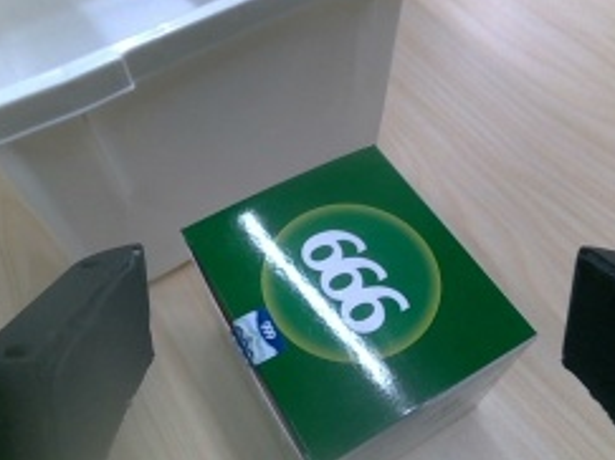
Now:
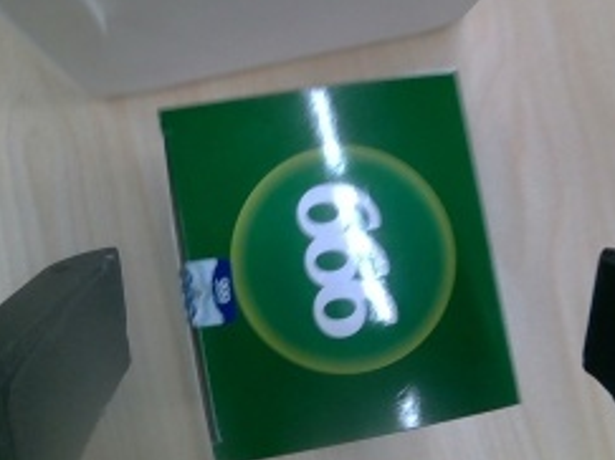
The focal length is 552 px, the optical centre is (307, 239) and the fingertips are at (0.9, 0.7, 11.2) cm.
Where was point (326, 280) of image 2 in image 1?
[343, 296]
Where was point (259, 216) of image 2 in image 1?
[276, 269]
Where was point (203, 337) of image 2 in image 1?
[265, 370]
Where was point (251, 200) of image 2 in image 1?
[267, 262]
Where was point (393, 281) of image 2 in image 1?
[393, 280]
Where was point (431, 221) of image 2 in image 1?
[403, 235]
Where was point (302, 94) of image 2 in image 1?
[277, 187]
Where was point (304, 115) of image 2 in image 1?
[284, 197]
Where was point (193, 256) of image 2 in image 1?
[237, 314]
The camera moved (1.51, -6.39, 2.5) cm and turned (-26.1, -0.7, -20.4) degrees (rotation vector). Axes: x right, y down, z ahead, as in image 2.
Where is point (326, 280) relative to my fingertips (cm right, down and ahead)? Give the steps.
Same point in image 1: (343, 296)
Lens distortion: small
With the camera's turn undone = (343, 296) rotated by (26.1, 0.7, 20.4) degrees = (375, 53)
Parallax in y = 53 - 280 = -227 px
Pixels from centre = 53 - 239 = -186 px
Depth = (focal length * move down - pixels from centre * move ahead) / parallax = (552 * (-6.39) - (-186) * 2.5) / (-227) = (-3527.28 - (-465)) / (-227) = -3062.28 / (-227) = 13.5 cm
Right of the camera = (x - centre x) * depth / focal length = (326 - 307) * 13.5 / 552 = 0.5 cm
Down from the camera = (y - centre y) * depth / focal length = (280 - 239) * 13.5 / 552 = 1.0 cm
From the fingertips = (right, down, depth) - fingertips = (0.5, 1.0, 13.5) - (0.9, 0.7, 11.2) = (-0.4, 0.3, 2.3) cm
Between the fingers? no
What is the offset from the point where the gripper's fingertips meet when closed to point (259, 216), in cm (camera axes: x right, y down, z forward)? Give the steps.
Same point in image 1: (276, 269)
Lens distortion: small
With the camera's turn undone = (276, 269) rotated by (26.1, 0.7, 20.4) degrees = (319, -3)
Parallax in y = -3 - 216 = -219 px
Pixels from centre = -3 - 239 = -242 px
Depth = (focal length * move down - pixels from centre * move ahead) / parallax = (552 * (-6.39) - (-242) * 2.5) / (-219) = (-3527.28 - (-605)) / (-219) = -2922.28 / (-219) = 13.3 cm
Right of the camera = (x - centre x) * depth / focal length = (259 - 307) * 13.3 / 552 = -1.2 cm
Down from the camera = (y - centre y) * depth / focal length = (216 - 239) * 13.3 / 552 = -0.6 cm
From the fingertips = (right, down, depth) - fingertips = (-1.2, -0.6, 13.3) - (0.9, 0.7, 11.2) = (-2.1, -1.3, 2.1) cm
Between the fingers? no
